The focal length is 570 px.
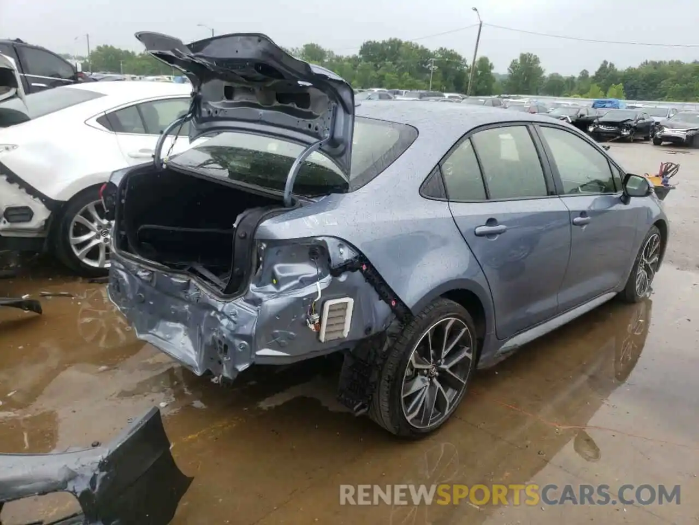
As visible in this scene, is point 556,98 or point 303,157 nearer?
point 303,157

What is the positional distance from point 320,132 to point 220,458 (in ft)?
5.49

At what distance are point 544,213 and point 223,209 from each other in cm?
199

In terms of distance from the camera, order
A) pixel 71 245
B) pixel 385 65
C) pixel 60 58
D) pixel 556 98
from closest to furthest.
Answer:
pixel 71 245
pixel 60 58
pixel 556 98
pixel 385 65

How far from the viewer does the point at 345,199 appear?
101 inches

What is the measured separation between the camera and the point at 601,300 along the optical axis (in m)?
4.38

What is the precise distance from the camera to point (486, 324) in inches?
126

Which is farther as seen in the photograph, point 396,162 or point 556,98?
point 556,98

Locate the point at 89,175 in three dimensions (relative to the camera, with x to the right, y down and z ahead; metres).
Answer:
(-2.18, -0.73, 4.75)

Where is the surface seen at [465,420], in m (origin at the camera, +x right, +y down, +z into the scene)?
(0.67, 0.91, 3.28)

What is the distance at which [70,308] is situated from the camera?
14.6ft

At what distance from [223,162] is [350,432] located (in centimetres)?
164

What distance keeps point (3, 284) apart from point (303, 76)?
12.8 feet

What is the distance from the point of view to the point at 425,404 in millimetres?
3002

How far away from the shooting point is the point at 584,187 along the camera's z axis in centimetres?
397

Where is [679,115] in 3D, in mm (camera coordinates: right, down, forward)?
(14226, -6353, 24438)

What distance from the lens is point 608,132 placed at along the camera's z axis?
24.3 m

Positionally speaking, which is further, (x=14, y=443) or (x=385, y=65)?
(x=385, y=65)

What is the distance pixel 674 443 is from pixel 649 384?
0.70 meters

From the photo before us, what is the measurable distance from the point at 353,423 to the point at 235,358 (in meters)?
1.08

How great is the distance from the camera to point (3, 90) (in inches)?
165

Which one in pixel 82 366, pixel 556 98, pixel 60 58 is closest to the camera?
pixel 82 366

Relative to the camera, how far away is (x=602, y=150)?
4242mm
